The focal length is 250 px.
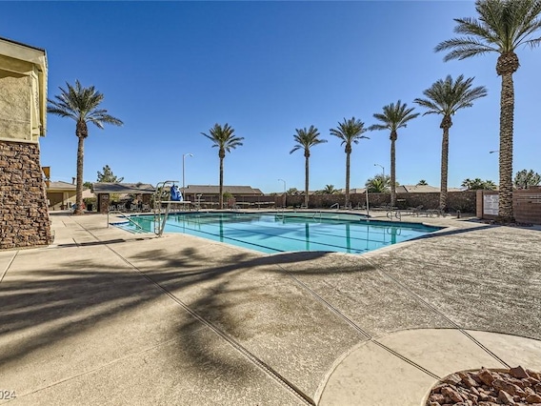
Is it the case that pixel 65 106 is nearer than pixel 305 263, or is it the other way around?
pixel 305 263

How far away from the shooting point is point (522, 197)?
14019 mm

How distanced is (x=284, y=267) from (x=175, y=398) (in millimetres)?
3373

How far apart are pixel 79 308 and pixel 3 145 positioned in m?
6.64

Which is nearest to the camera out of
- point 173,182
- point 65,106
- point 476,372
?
point 476,372

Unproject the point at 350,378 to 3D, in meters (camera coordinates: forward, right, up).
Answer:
(2.02, 0.65, -1.42)

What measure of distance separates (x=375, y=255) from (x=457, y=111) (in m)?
22.0

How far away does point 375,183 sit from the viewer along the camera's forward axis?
1249 inches

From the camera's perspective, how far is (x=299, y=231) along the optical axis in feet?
48.0

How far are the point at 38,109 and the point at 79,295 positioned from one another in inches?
413

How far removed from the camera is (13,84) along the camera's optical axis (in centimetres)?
690

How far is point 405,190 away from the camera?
46.6 m

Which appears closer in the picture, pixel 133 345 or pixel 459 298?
pixel 133 345

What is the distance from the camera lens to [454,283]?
4327mm

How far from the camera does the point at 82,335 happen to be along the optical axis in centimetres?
260

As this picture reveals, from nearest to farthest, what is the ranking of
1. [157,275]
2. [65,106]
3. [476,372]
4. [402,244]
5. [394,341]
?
[476,372] < [394,341] < [157,275] < [402,244] < [65,106]

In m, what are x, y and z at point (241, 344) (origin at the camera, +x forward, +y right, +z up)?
(2.48, -0.29, -1.41)

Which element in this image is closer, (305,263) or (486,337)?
(486,337)

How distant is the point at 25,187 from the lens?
22.8ft

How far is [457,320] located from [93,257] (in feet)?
23.6

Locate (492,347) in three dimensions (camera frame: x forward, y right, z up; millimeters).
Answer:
(2493, 2207, -1431)

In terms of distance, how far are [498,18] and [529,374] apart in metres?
17.6

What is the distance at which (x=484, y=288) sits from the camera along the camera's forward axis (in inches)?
161
